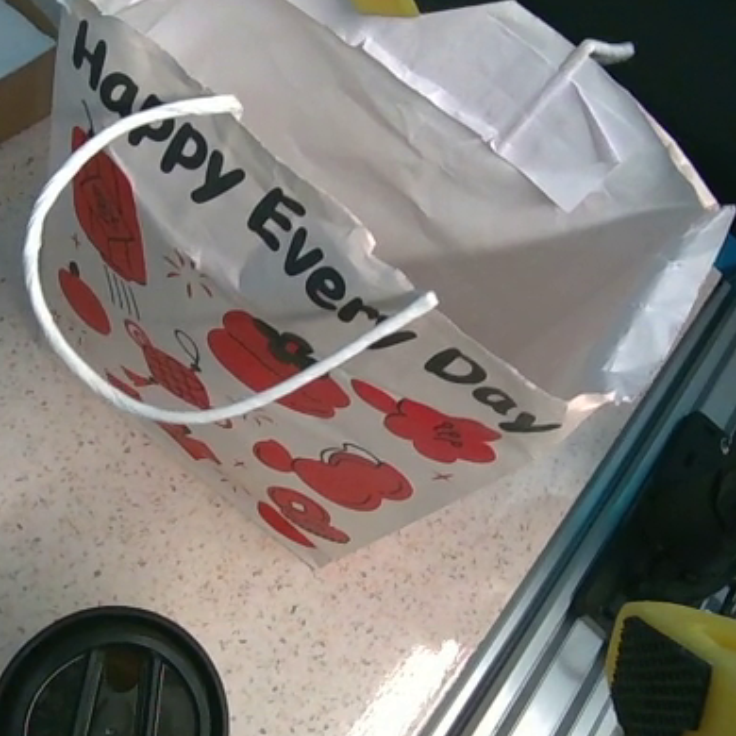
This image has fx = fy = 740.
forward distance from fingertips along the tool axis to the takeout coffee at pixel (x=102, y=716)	108 millimeters.
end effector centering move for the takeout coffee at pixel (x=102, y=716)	65 millimeters to the left and 158 millimeters down.
